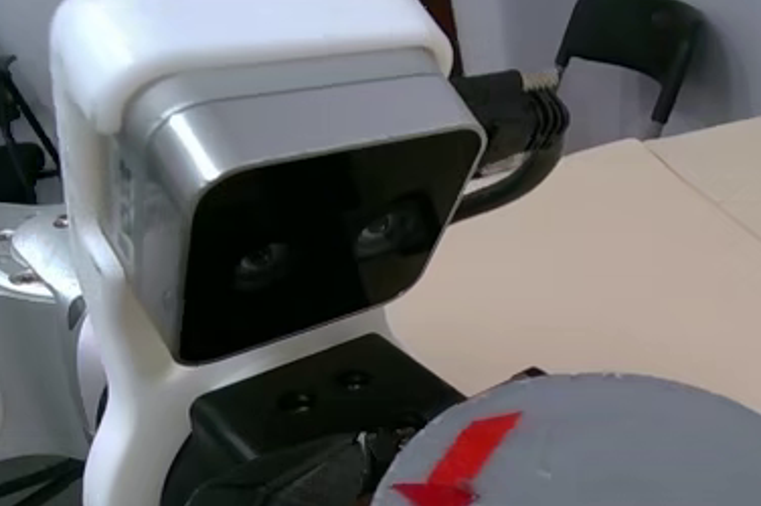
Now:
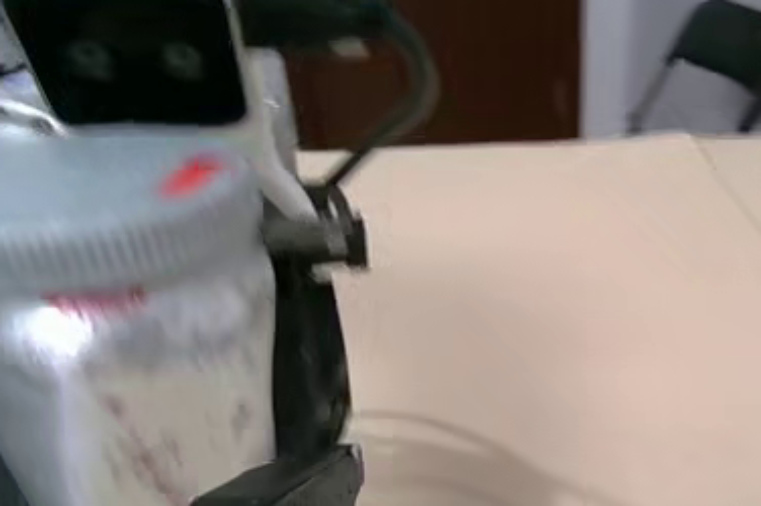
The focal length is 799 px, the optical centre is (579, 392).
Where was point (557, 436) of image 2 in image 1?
out of view
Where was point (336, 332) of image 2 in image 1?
out of view
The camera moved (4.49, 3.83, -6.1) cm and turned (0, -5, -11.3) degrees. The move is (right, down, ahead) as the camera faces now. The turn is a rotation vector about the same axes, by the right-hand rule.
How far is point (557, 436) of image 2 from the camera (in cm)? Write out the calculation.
Match in image 1: out of view, so can't triangulate
Estimated depth ≈ 36.6 cm
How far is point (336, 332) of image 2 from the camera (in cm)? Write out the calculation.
Match in image 1: out of view, so can't triangulate
Estimated depth ≈ 19.5 cm
